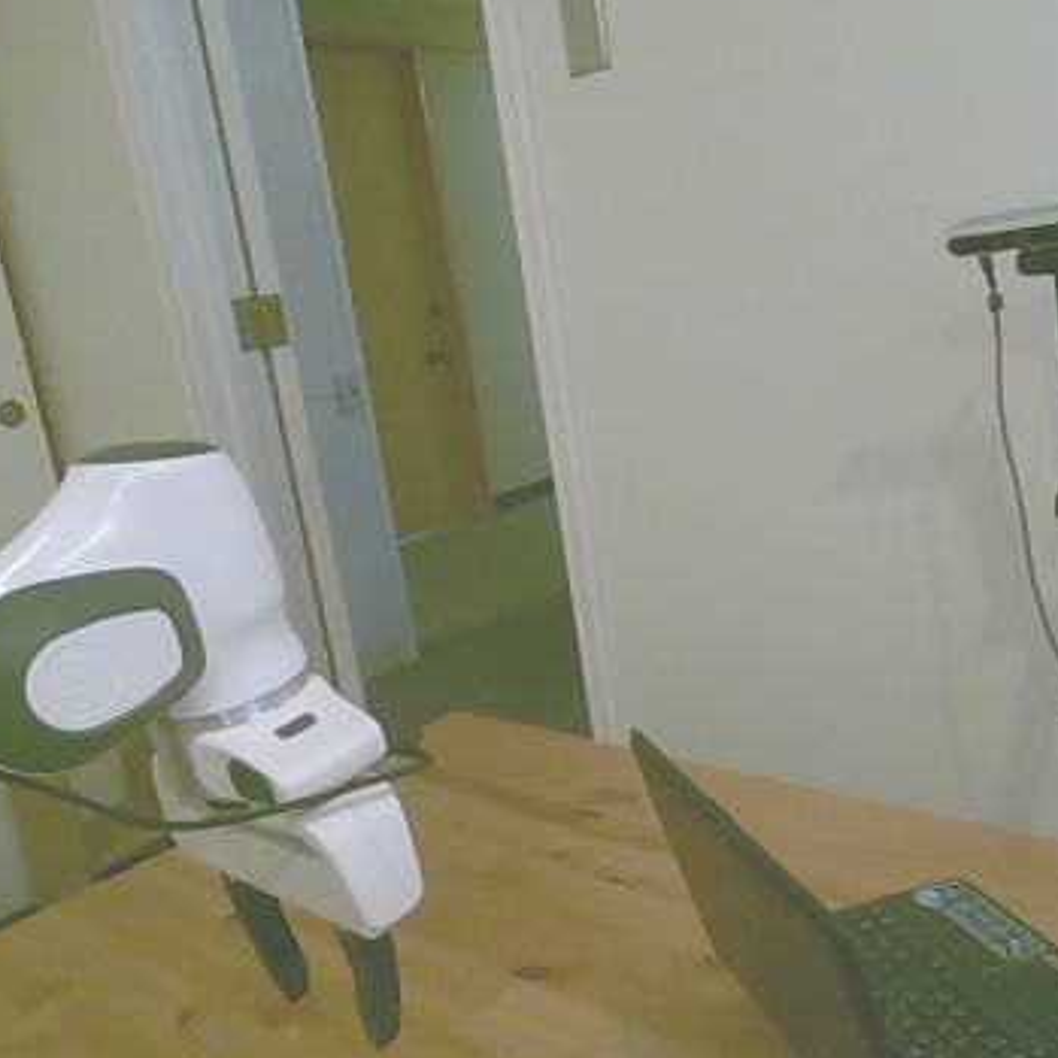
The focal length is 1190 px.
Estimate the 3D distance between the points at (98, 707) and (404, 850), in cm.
16.5
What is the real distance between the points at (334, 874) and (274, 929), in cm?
14.4
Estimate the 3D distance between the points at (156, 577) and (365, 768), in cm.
13.8
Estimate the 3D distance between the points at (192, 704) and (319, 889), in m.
0.12
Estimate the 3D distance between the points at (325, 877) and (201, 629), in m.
0.14
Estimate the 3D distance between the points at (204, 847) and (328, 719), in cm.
15.1
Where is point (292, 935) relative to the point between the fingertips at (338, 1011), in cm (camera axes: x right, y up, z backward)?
-3.2, 3.9, -1.9
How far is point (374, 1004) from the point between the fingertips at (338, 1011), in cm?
6.0
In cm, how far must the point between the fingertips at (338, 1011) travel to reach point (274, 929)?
6.1
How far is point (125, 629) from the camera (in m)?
0.53
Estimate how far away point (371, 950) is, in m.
0.64
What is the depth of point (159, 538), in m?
0.56
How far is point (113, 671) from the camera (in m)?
0.53
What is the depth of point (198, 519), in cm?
56.9
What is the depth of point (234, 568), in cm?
58.2
